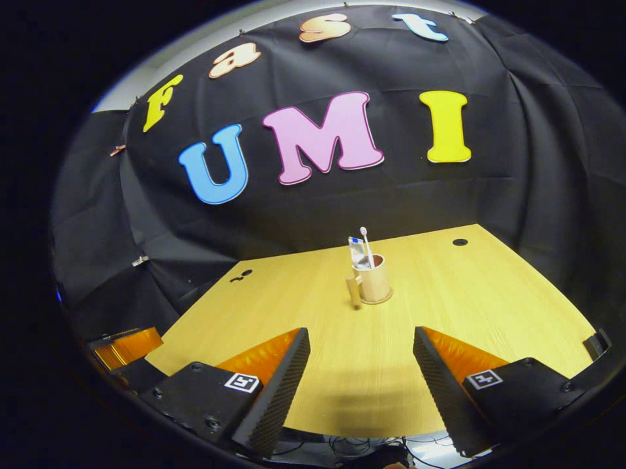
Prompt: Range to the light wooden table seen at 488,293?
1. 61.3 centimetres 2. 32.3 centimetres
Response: 2

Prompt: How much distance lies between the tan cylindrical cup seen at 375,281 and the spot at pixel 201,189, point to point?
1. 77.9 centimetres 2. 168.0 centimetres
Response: 1

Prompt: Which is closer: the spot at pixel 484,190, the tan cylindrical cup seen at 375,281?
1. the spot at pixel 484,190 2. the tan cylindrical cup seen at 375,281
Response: 2

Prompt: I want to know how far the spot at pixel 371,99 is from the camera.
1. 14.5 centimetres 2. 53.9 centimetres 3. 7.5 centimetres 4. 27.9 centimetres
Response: 2

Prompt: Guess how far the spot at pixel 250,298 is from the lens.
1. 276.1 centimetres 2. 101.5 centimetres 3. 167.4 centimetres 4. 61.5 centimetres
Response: 4

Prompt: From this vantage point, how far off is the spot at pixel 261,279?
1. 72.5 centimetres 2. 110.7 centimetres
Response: 1

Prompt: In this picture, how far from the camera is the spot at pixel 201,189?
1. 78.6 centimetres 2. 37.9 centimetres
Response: 1

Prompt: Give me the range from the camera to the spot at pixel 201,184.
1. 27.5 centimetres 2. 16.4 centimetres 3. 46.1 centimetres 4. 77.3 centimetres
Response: 4

